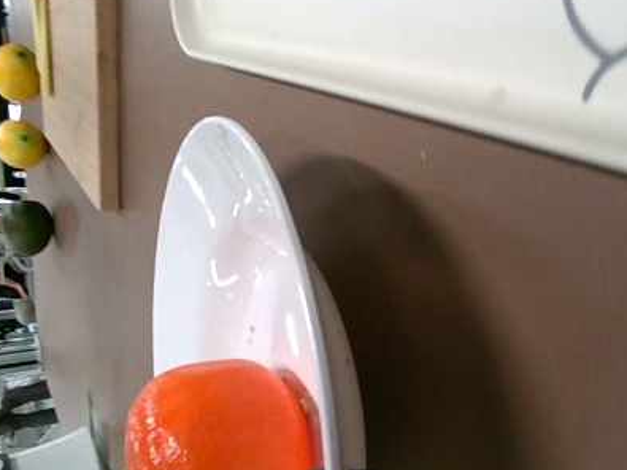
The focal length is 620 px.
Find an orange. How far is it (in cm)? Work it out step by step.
Pixel: (218, 445)
Opposite edges: (126, 466), (311, 466)
Apparent size = 311 - 126 = 185 px
True size ≈ 6.1 cm
Distance = focal length · true size / apparent size = 620 · 6.1 / 185 = 20.4 cm
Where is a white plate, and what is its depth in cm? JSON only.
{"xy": [240, 294], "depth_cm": 26.1}
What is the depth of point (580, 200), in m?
0.137
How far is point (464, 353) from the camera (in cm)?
17.5
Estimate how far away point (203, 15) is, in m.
0.306
